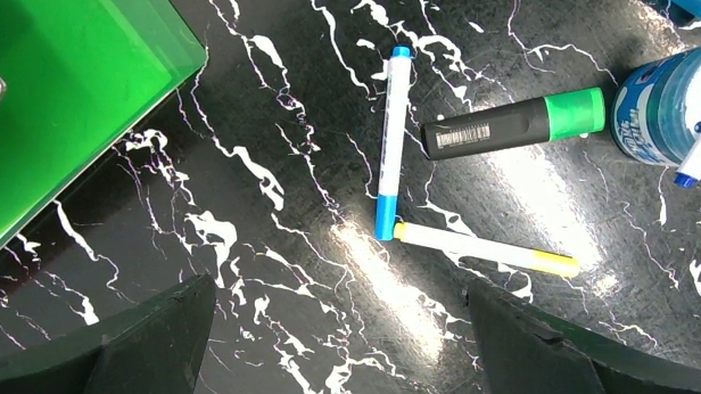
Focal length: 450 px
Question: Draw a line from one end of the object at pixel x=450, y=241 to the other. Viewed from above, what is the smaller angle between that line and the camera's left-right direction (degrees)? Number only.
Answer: 11

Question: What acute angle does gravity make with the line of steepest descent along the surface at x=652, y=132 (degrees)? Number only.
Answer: 1

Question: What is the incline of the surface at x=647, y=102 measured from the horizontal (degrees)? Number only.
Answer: 89

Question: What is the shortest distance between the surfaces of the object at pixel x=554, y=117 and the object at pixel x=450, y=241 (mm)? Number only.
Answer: 44

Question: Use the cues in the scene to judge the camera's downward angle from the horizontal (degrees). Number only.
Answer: 81

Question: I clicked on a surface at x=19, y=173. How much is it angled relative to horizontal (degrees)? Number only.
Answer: 2

